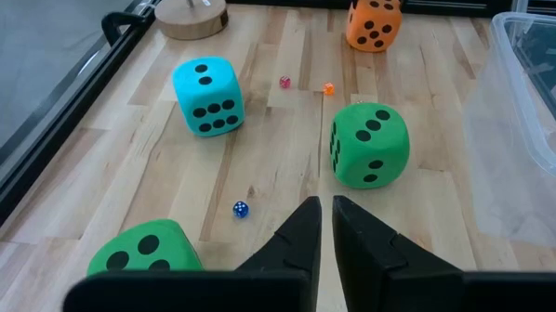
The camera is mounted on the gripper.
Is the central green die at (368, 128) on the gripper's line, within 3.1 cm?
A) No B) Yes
A)
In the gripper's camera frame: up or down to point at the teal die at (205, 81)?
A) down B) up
B)
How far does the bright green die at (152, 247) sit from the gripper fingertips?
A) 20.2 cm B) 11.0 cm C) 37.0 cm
A)
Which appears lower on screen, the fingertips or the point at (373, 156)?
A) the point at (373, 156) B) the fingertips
B)
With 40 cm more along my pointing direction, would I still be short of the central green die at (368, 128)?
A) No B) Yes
A)
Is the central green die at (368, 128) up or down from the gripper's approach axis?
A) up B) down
B)
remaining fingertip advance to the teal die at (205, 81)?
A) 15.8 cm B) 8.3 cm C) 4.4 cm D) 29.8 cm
D)
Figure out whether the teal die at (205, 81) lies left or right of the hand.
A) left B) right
A)
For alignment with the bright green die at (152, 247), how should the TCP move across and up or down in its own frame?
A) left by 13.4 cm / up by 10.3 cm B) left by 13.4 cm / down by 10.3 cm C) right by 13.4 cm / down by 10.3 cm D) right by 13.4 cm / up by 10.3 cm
B)
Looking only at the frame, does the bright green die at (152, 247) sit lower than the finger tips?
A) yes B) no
A)
